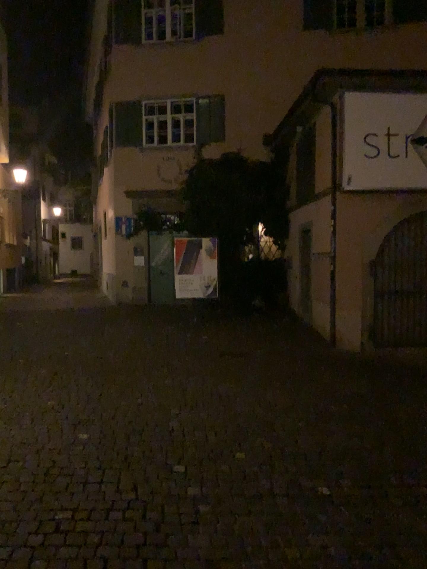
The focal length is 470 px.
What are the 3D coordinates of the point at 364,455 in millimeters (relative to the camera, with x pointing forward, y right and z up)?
(3893, 1253, -1461)

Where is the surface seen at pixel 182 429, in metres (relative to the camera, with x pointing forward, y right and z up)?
(4.24, -0.27, -1.35)

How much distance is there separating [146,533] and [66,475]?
859mm

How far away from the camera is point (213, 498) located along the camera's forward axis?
310 cm

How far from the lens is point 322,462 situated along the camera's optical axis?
3.73 meters

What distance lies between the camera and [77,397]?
484 centimetres

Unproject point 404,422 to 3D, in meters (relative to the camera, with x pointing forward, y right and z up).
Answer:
(4.62, 1.88, -1.41)

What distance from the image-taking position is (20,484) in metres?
3.09

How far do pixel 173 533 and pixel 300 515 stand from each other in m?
0.82

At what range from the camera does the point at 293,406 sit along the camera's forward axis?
16.3 feet

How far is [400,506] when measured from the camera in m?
3.15

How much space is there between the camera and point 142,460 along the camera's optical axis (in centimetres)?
357

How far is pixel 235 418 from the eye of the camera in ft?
15.0

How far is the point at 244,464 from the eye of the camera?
142 inches
